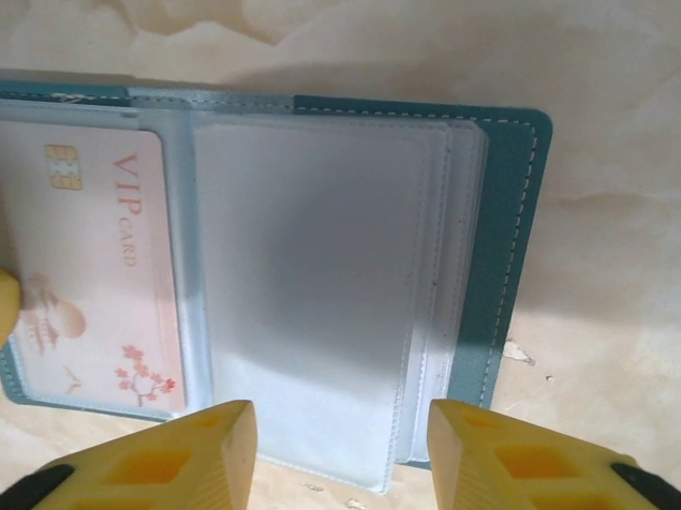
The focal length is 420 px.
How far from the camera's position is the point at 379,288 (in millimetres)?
107

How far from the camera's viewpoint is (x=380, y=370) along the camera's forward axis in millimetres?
112

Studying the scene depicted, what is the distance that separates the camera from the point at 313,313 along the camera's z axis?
0.109 metres

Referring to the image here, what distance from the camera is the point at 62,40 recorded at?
0.105 m

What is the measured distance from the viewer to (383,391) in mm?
113

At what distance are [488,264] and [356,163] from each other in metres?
0.043

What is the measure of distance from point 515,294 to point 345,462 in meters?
0.066

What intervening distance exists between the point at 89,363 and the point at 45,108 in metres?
0.074

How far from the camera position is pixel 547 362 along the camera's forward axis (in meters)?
0.123

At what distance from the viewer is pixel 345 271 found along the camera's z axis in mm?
107

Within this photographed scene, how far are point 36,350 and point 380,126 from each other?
12.3cm

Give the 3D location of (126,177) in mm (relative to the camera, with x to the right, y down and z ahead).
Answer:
(-55, -20, 107)

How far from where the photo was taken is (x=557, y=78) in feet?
0.319

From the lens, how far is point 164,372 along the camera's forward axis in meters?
0.126

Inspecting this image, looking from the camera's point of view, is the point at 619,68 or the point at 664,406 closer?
the point at 619,68

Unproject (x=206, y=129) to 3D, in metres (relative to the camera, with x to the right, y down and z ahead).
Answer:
(-0.033, -0.031, 0.104)

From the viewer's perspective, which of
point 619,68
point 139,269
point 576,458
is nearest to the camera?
point 576,458

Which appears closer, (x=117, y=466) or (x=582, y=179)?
(x=117, y=466)

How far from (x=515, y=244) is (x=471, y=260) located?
0.041 ft

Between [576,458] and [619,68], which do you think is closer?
[576,458]

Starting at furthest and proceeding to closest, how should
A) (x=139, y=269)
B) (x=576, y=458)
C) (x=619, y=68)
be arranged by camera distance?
(x=139, y=269)
(x=619, y=68)
(x=576, y=458)

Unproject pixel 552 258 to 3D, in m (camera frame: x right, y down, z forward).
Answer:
(0.057, 0.001, 0.112)

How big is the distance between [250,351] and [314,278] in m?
0.028
